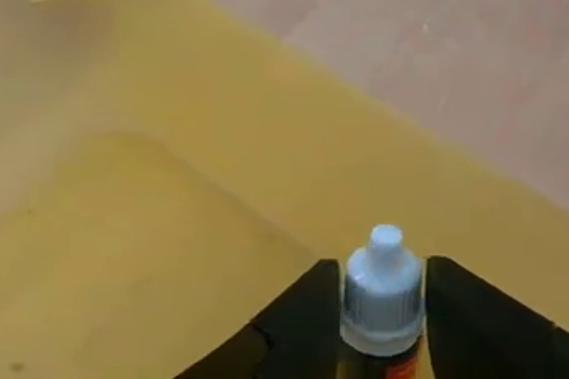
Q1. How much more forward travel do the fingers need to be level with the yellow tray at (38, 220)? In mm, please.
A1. Looking down the gripper's axis, the fingertips are behind the yellow tray at (38, 220) by 49 millimeters.

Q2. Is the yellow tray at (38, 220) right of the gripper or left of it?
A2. To reach the yellow tray at (38, 220), the hand has to go left.

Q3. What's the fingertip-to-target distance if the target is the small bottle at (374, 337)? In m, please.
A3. The small bottle at (374, 337) is located 0.015 meters from the end effector's fingertips.

